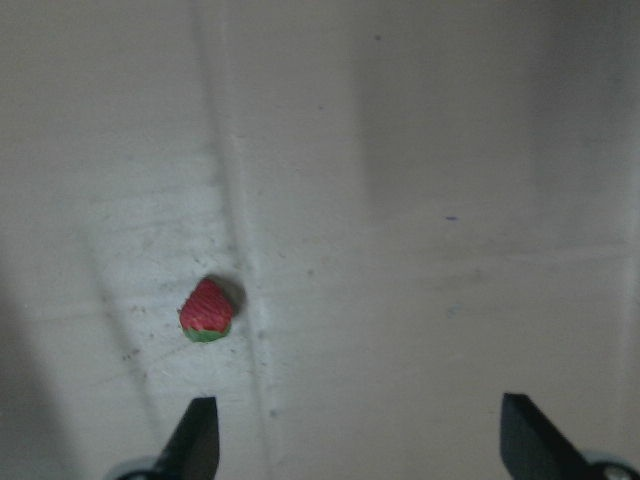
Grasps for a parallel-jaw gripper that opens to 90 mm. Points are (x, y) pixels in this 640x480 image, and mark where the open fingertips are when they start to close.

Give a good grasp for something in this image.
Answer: [[171, 290], [248, 330]]

